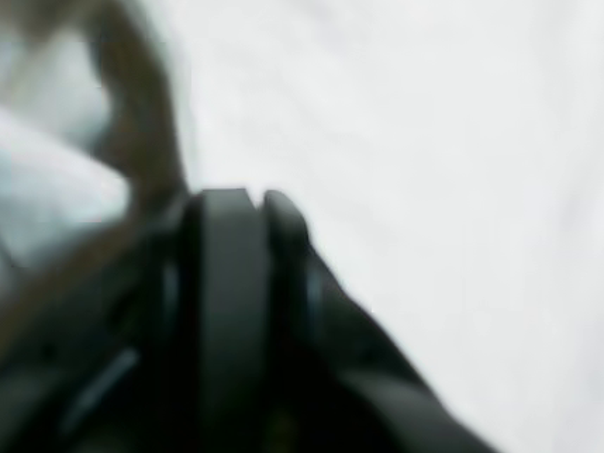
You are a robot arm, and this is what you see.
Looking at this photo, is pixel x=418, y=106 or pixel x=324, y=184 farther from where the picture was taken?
pixel x=418, y=106

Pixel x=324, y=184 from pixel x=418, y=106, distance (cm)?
4.8 centimeters

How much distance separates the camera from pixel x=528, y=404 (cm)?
24.7 centimeters

